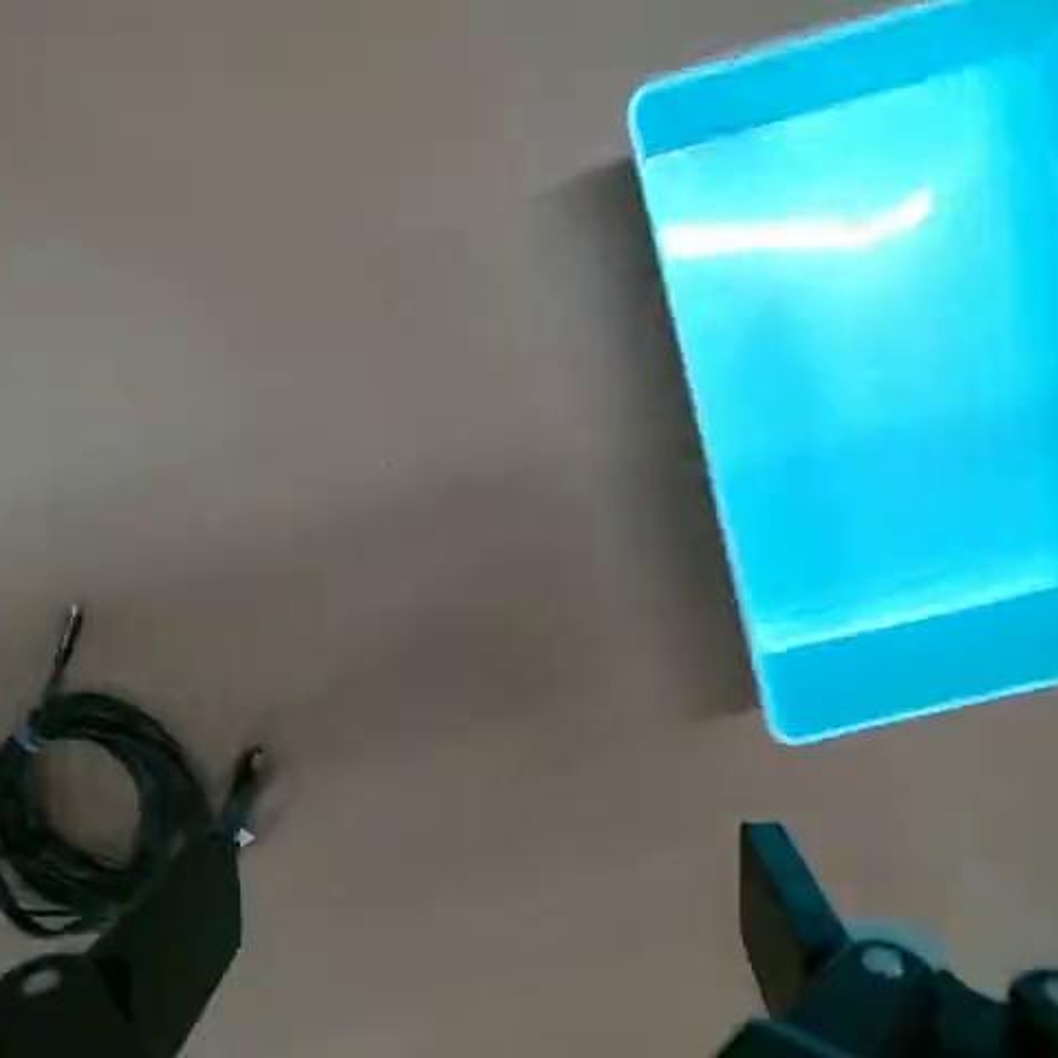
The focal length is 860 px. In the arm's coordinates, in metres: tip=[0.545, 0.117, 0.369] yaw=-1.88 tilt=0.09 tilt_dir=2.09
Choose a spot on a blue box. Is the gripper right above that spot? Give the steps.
Blue box: pixel (940, 221)
Where the gripper would land: (569, 513)
Error right in the image ≈ 0.205 m
Error up in the image ≈ 0.162 m
Image right, in the arm's axes = (cos(yaw), sin(yaw)) = (cos(-1.88), sin(-1.88)) = (-0.304, -0.953)
Image up, in the arm's axes = (-sin(yaw), cos(yaw)) = (0.953, -0.304)
Move = error right × image right + error up × image up = 0.205 × (-0.304, -0.953) + 0.162 × (0.953, -0.304) = (0.092, -0.245) m
Target = tip + move = (0.545, 0.117) + (0.092, -0.245) = (0.637, -0.128) m
Length of the move = √(0.092² + (-0.245)²) = 0.262 m
Lined up (within 0.02 m)? 0.262 ≥ 0.02, so no
